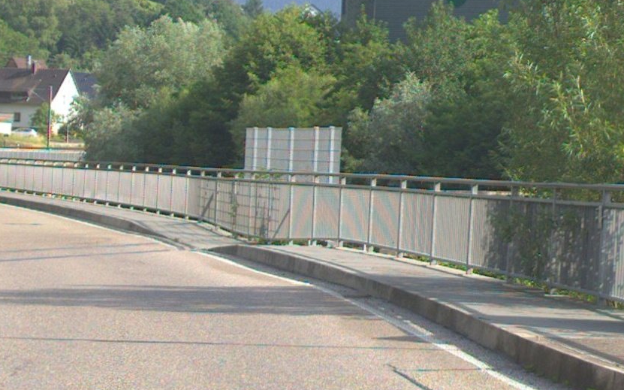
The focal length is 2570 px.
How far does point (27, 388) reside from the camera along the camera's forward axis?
716 inches

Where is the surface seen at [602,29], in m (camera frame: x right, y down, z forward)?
(3.18, -1.80, 28.11)

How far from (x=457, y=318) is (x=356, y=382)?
6.27 metres

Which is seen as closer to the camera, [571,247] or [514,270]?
[571,247]

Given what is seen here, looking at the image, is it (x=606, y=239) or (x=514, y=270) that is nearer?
(x=606, y=239)

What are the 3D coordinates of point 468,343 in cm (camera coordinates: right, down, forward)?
(141, 133, 2317)

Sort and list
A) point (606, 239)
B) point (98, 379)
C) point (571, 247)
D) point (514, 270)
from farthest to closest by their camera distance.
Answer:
point (514, 270)
point (571, 247)
point (606, 239)
point (98, 379)

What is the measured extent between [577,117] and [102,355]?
19.9 ft

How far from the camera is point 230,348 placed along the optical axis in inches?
877

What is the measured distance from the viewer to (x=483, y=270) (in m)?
32.2

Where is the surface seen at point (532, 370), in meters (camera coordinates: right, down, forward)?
(1.71, 1.36, 20.02)

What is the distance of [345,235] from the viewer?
141 feet

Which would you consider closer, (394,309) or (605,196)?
(605,196)

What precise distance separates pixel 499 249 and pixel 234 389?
13563mm

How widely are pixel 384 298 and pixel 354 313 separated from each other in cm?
290

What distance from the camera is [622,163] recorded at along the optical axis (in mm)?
25567

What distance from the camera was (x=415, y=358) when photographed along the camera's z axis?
21234 millimetres

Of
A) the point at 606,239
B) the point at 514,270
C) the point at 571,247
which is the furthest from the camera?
the point at 514,270

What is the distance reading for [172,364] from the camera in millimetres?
20689

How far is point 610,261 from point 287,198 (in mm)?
23584

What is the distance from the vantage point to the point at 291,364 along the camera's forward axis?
808 inches

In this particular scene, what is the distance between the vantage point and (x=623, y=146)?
25224 millimetres

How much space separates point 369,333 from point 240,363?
3.83m
